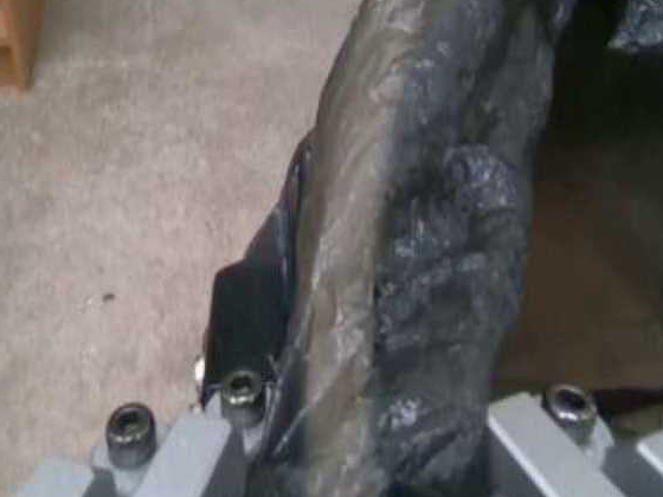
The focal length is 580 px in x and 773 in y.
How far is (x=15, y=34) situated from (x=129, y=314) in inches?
16.00

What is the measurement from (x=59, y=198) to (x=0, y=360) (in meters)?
0.20

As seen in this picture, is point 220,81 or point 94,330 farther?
point 220,81

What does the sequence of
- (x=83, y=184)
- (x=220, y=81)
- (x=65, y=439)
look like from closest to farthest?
1. (x=65, y=439)
2. (x=83, y=184)
3. (x=220, y=81)

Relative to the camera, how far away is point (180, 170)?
2.690 ft

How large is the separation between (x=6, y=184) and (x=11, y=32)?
190 mm

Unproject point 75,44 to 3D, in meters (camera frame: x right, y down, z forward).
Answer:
(-0.432, -0.260, 0.955)

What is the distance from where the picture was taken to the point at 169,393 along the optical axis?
62.4 centimetres

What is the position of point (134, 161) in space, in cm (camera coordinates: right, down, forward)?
(-28.0, -9.3, 81.9)

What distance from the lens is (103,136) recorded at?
83.9cm

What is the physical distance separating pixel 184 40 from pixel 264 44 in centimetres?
14.1

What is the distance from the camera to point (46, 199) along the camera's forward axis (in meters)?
0.75

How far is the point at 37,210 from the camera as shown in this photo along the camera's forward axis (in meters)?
0.74

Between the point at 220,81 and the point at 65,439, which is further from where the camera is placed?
the point at 220,81

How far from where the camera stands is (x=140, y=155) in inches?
32.56

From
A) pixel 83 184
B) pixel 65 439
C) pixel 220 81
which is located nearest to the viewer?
pixel 65 439

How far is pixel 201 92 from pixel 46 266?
1.126 ft

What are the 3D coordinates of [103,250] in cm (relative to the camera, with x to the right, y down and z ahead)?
(-28.6, 0.2, 72.0)

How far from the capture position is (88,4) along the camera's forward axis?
3.358 feet

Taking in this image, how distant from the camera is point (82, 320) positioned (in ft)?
2.16

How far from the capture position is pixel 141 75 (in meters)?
0.93

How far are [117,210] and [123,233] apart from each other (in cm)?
3.5
